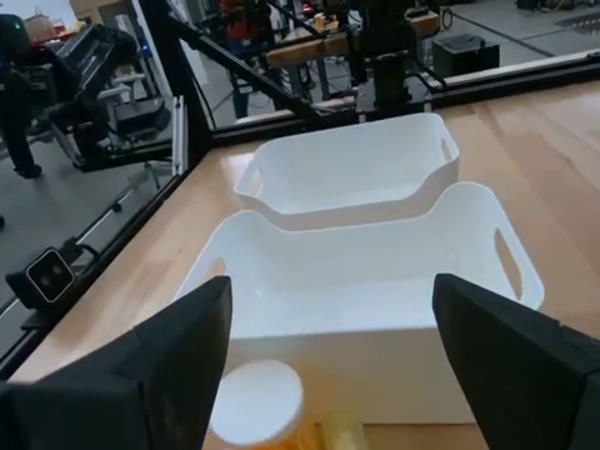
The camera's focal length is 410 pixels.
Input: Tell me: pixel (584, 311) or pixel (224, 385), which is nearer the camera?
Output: pixel (224, 385)
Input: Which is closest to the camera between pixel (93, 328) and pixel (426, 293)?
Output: pixel (426, 293)
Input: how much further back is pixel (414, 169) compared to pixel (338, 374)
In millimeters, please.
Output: about 229 mm
